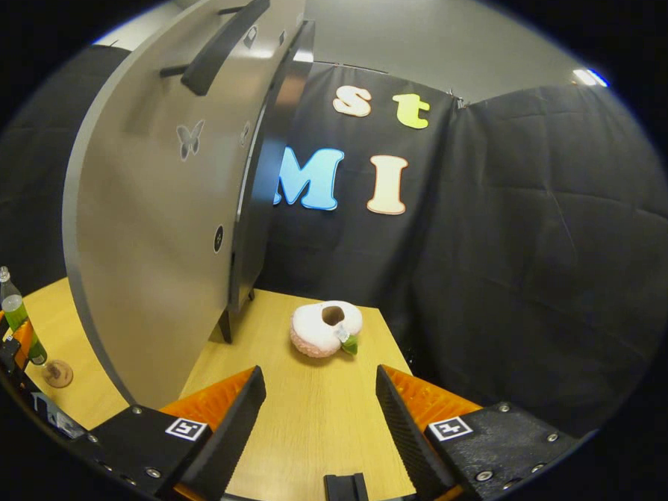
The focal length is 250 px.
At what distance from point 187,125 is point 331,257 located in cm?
80.2

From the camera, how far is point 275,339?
20.55 inches

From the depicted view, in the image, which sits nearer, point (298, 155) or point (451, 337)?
point (451, 337)

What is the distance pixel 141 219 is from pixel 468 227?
0.940 m

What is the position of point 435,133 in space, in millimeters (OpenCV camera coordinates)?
(495, -647, 946)

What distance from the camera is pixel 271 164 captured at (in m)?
0.515

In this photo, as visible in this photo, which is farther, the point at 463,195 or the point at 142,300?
the point at 463,195

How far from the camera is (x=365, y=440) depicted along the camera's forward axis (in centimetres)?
27.4

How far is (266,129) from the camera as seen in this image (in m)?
0.366

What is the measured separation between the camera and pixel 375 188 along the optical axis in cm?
93.1

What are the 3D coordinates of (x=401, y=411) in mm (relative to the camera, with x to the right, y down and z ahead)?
(33, 85, 85)

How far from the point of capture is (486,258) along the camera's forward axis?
0.715 metres

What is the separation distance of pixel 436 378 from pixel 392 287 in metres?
0.473

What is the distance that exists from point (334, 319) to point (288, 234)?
1.511ft

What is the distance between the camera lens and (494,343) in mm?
592

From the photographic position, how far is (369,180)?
927mm
